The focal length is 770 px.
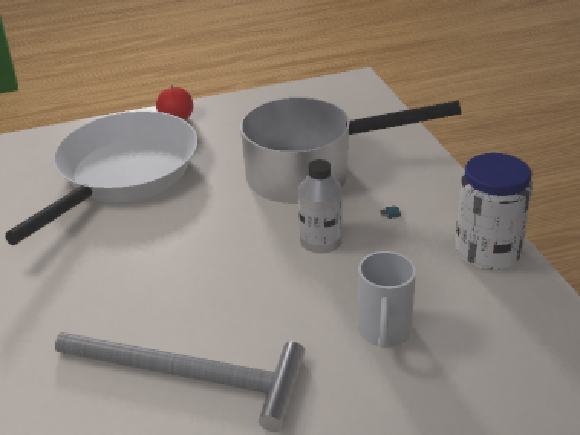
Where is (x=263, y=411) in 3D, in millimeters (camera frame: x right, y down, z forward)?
(-29, 208, 852)

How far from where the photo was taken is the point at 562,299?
1011mm

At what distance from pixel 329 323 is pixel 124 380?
0.857 feet

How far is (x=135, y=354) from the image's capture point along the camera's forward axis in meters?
0.922

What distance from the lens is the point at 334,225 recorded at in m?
1.075

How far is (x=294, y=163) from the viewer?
1.146 meters

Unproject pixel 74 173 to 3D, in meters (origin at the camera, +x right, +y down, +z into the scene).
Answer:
(-0.362, -0.073, 1.275)

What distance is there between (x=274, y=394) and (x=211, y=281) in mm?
236

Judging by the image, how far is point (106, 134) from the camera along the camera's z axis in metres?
1.346

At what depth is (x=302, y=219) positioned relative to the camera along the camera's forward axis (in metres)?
1.079

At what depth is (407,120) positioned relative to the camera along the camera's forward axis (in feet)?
3.878

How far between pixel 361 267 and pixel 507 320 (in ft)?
0.652

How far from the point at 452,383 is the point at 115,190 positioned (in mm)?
571

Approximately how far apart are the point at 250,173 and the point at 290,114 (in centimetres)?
14.2

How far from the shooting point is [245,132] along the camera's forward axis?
1.232 metres

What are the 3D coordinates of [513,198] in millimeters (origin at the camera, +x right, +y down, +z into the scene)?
(277, -25, 985)

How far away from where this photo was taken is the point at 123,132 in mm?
1356
